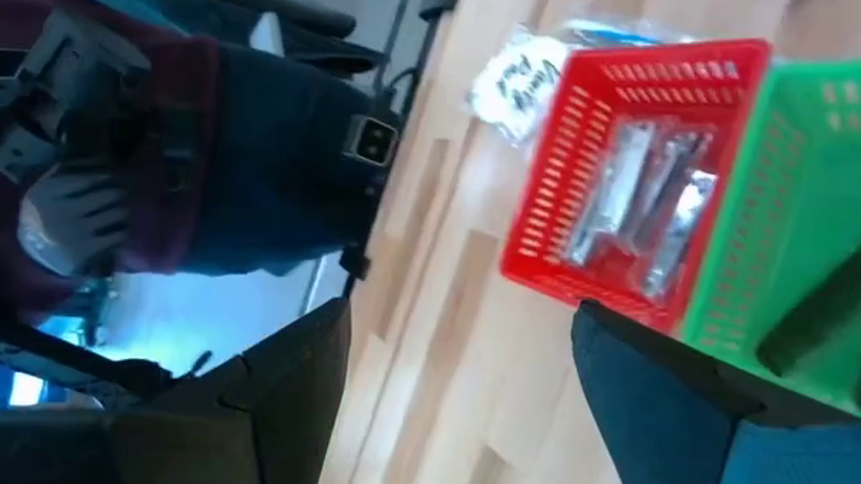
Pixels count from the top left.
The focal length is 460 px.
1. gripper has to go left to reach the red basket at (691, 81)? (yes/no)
no
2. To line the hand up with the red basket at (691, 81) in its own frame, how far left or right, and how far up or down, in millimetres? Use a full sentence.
To center the red basket at (691, 81) on the tool axis, the gripper moves 145 mm right and 48 mm up.
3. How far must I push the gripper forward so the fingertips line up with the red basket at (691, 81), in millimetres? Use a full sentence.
The red basket at (691, 81) lies ahead of the gripper tips, along the gripper axis, by 181 mm.
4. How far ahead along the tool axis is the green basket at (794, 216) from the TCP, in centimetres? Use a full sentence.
Only counting the approach direction, the green basket at (794, 216) is forward of the fingertip plane by 13.1 cm.
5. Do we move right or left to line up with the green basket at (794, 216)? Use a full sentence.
In the photo, the green basket at (794, 216) is found to the right of the gripper.
